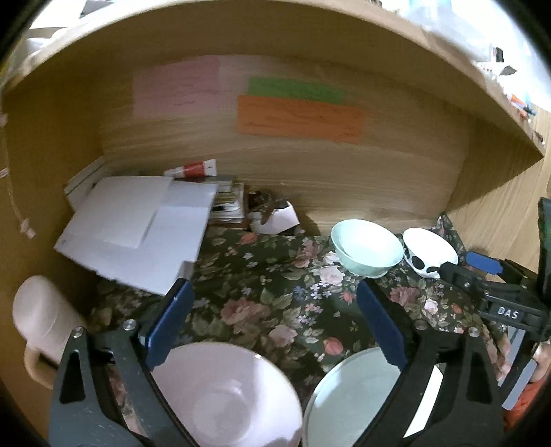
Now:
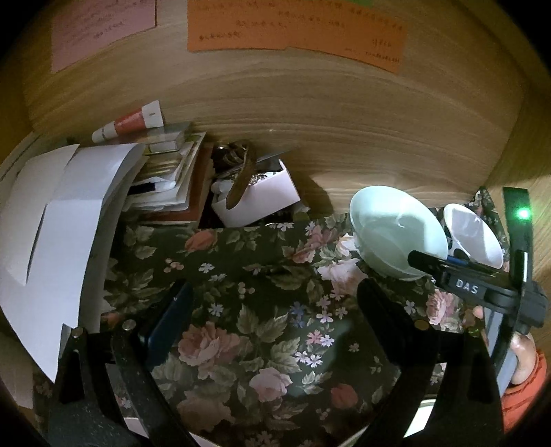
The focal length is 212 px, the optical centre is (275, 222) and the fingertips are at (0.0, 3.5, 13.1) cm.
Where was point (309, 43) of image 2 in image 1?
[306, 132]
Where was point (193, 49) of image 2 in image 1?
[240, 131]
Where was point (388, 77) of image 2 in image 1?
[355, 147]
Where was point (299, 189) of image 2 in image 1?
[298, 218]
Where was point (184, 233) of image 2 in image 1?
[241, 233]
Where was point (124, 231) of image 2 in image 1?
[207, 229]
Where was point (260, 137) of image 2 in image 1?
[275, 187]
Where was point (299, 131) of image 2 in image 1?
[299, 184]
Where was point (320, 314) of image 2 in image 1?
[313, 294]
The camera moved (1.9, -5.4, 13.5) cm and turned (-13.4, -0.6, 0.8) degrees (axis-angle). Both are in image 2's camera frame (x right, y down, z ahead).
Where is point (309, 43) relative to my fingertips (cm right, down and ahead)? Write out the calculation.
Same point in image 1: (306, 132)
Lens distortion: too large to triangulate
Depth ≈ 13.6 cm
Right of the camera ≈ 3.0 cm
Down from the camera ≈ -16.0 cm
From the fingertips = (right, down, depth) - fingertips = (3.0, -16.0, 13.6) - (0.0, 3.5, 13.1) = (3.0, -19.5, 0.5) cm
Between the fingers? no
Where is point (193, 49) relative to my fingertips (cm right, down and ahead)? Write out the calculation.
Same point in image 1: (240, 131)
Lens distortion: too large to triangulate
Depth ≈ 12.9 cm
Right of the camera ≈ -7.2 cm
Down from the camera ≈ -15.3 cm
From the fingertips = (right, down, depth) - fingertips = (-7.2, -15.3, 12.9) - (0.0, 3.5, 13.1) = (-7.2, -18.8, -0.2) cm
Between the fingers? no
